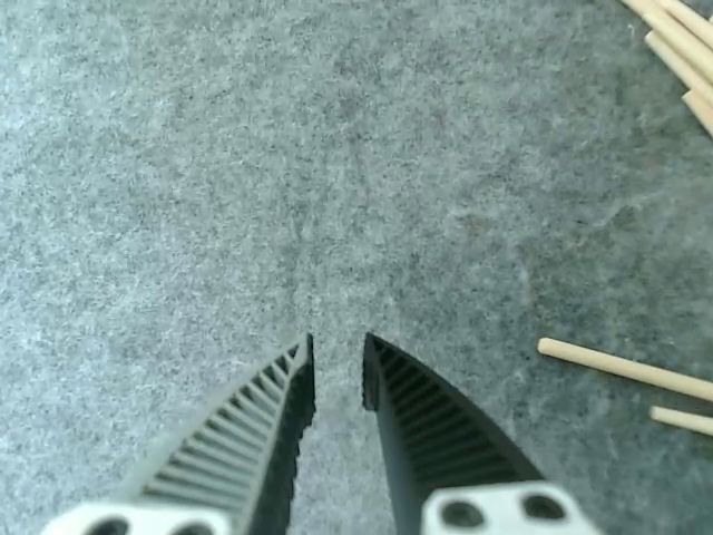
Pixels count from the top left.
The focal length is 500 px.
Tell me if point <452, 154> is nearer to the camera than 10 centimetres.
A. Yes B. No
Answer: B
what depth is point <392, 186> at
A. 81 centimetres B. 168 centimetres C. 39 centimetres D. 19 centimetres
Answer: D
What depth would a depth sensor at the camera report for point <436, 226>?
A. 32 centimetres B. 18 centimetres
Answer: B
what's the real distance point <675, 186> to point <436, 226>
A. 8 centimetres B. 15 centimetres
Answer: A
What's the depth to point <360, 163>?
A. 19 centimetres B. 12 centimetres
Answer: A
